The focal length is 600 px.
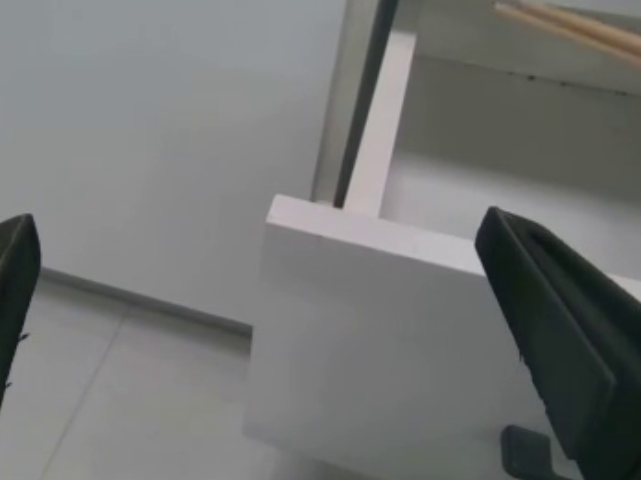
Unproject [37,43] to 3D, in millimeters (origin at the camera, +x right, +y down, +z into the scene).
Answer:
(-242, -170, 486)

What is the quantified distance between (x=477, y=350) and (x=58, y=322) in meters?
0.681

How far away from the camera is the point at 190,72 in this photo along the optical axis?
1.588 feet

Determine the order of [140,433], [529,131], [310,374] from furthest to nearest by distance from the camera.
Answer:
[140,433] > [529,131] > [310,374]

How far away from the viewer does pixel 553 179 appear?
565 mm

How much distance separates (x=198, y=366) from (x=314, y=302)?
21.42 inches

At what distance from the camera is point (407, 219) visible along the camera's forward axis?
0.509 meters

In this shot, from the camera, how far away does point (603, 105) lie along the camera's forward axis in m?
0.638

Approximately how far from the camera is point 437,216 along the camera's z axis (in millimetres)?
517

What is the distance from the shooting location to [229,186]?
0.568m

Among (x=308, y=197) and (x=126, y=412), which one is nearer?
(x=308, y=197)

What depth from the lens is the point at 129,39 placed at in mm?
469

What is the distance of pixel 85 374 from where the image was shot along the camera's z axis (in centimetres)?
75.7

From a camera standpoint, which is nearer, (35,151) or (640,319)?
(640,319)

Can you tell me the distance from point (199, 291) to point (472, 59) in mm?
385

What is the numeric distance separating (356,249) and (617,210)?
376 mm

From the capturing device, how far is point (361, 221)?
259 millimetres

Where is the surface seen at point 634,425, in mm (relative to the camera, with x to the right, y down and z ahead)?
(42, 26, 89)

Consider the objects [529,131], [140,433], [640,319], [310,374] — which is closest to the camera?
[640,319]

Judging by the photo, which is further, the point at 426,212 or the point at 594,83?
the point at 594,83

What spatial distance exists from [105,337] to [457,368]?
62.1 cm

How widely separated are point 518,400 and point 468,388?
0.076 ft

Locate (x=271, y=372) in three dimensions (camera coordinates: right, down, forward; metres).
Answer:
(-0.028, 0.073, 0.331)
